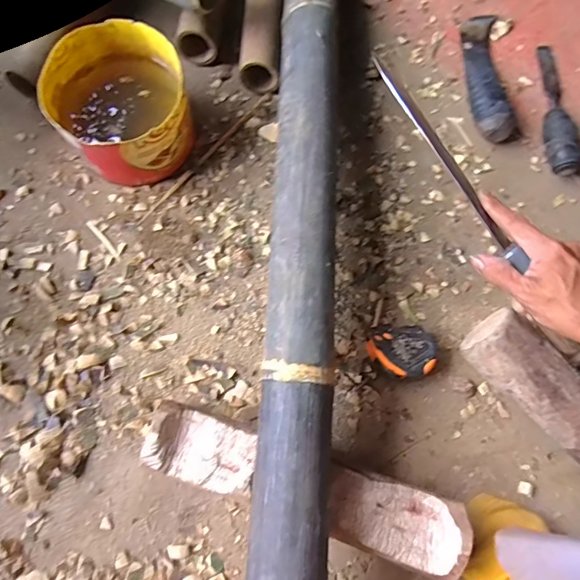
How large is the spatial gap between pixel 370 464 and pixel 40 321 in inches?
15.42

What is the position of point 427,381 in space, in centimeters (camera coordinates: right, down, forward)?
(15.4, 10.2, 49.1)

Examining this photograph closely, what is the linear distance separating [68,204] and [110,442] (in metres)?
0.280

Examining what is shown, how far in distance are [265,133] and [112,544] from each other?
0.490 meters

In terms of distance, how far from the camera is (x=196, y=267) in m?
0.513

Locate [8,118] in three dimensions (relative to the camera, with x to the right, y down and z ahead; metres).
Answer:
(-0.349, -0.212, 0.545)

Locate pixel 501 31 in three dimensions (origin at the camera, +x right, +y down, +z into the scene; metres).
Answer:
(0.288, -0.353, 0.600)

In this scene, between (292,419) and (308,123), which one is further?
(308,123)

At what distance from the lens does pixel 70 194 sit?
52.9cm

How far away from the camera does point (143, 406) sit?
0.472 m

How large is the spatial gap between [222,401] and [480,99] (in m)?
0.487

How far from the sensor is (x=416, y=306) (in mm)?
513

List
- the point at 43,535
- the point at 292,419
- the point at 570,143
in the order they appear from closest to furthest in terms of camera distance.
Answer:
the point at 292,419, the point at 43,535, the point at 570,143

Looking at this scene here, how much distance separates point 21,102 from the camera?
549 mm

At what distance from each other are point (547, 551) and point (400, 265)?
12.32 inches

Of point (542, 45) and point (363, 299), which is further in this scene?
point (542, 45)

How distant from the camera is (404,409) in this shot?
19.10 inches

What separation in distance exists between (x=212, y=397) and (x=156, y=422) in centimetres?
7.8

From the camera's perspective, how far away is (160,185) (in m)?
0.538

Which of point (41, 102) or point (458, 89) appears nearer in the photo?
point (41, 102)

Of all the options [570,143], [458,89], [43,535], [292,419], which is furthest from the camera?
[458,89]

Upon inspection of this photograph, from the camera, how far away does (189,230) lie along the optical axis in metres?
0.526

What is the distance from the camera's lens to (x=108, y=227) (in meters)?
0.522
